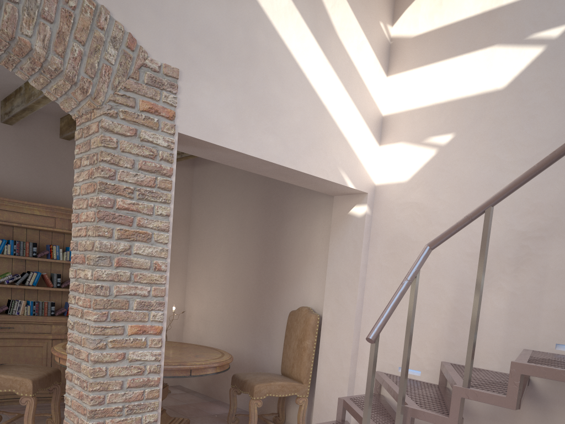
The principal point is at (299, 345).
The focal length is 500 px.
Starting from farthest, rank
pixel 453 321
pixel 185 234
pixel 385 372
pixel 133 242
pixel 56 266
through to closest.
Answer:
pixel 185 234 > pixel 56 266 > pixel 385 372 > pixel 453 321 > pixel 133 242

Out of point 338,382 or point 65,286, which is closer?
point 338,382

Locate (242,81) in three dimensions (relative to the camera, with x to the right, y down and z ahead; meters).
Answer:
(-0.36, -1.68, 3.19)

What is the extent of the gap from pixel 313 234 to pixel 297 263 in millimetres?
329

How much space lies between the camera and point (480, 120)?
356 cm

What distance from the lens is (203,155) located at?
3.43 m

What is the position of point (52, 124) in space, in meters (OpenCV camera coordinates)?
(-2.51, -2.25, 5.08)

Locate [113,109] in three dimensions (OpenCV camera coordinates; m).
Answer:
(-0.99, -1.25, 2.66)

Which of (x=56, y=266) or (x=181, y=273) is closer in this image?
(x=56, y=266)

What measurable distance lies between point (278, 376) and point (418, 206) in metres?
1.98

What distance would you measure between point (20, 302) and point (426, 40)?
4.33 m

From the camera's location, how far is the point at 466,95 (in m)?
3.64

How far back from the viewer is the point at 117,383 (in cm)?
288

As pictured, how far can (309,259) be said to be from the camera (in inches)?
189

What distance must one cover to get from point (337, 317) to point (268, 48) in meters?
2.12

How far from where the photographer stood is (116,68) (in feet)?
8.65

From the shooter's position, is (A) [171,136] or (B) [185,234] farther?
(B) [185,234]

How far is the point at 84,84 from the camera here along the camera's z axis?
2.53 meters

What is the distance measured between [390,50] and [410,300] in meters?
2.52

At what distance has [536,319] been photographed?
330 centimetres

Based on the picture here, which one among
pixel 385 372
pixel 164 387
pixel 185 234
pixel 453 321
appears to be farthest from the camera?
pixel 185 234

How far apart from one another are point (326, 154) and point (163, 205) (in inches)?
57.4

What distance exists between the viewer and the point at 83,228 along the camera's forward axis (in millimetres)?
2830
